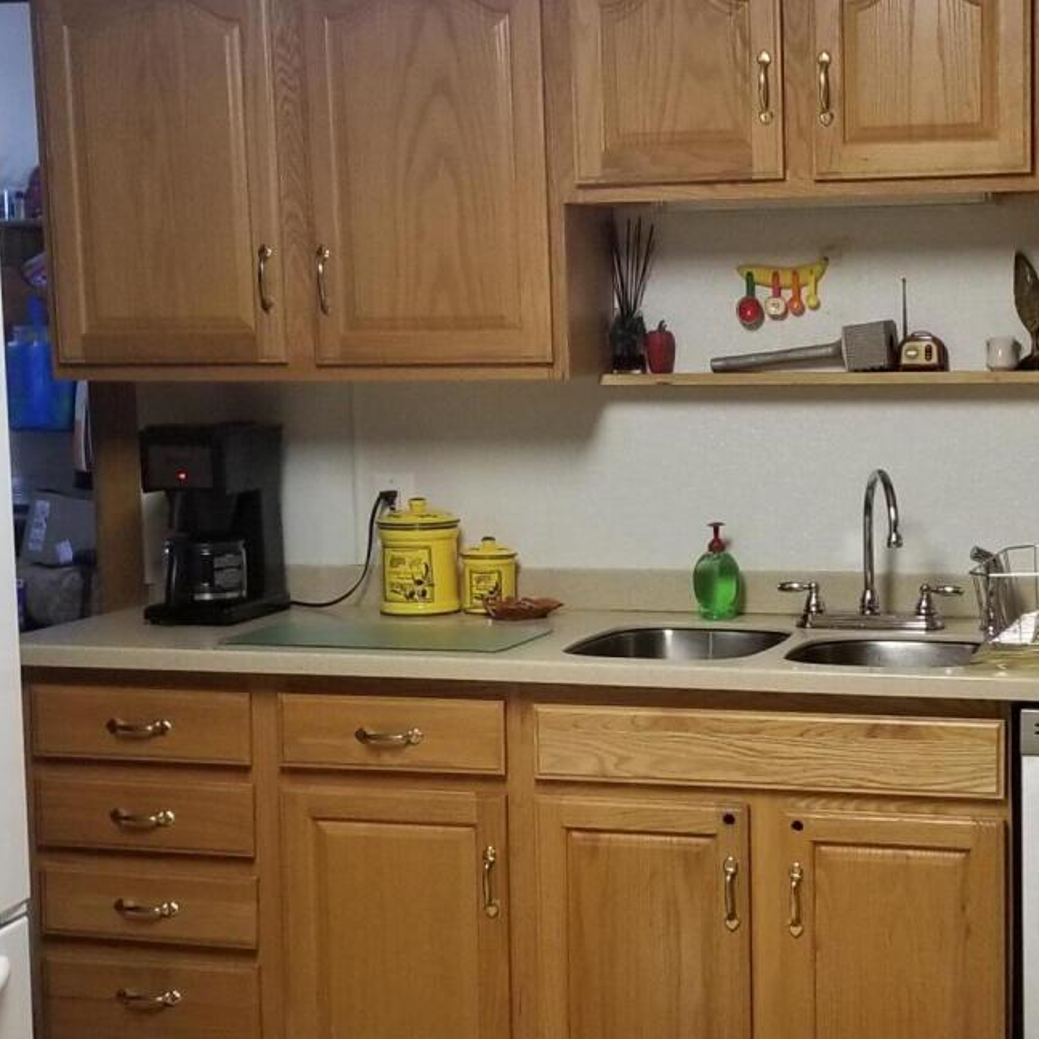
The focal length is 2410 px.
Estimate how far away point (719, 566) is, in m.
4.385
